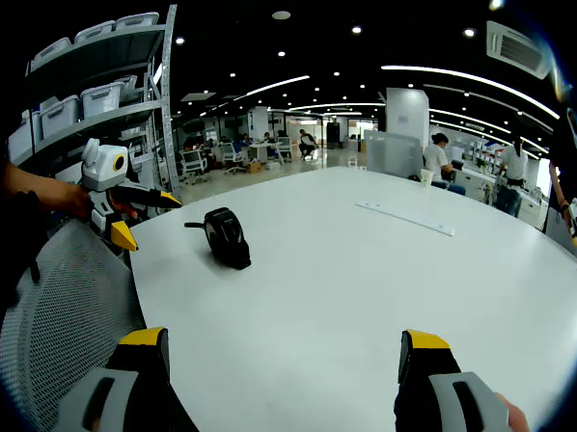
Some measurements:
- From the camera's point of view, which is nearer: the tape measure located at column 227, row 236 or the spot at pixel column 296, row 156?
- The tape measure located at column 227, row 236.
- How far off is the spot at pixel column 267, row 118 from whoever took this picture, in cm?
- Around 508.2 cm.
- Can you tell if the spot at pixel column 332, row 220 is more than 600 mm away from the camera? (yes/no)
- No.
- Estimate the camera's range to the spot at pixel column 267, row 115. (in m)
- Around 5.052 m.
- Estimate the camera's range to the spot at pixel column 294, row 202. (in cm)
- Around 58.5 cm.
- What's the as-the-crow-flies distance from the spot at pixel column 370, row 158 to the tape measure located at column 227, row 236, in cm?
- Around 113.1 cm.
